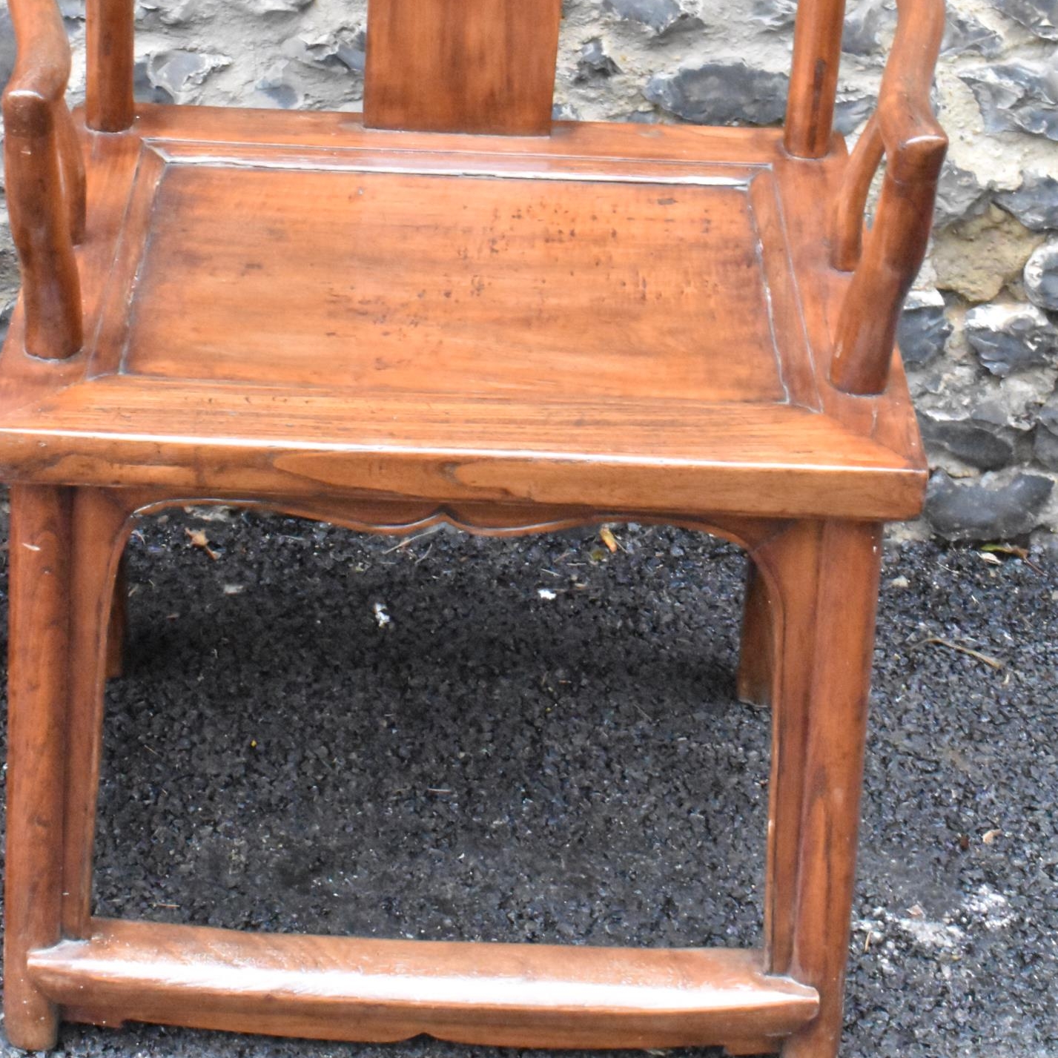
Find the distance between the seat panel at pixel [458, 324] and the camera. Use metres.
Around 1.836 metres.
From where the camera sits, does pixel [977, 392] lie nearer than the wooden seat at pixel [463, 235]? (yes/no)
No.
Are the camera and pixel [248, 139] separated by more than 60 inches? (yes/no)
Yes.
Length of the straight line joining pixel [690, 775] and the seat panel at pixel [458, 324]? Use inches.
Around 20.0 inches.
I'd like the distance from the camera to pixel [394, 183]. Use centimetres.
Around 197.0 centimetres.
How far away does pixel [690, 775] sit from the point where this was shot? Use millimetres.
Around 2163 millimetres.
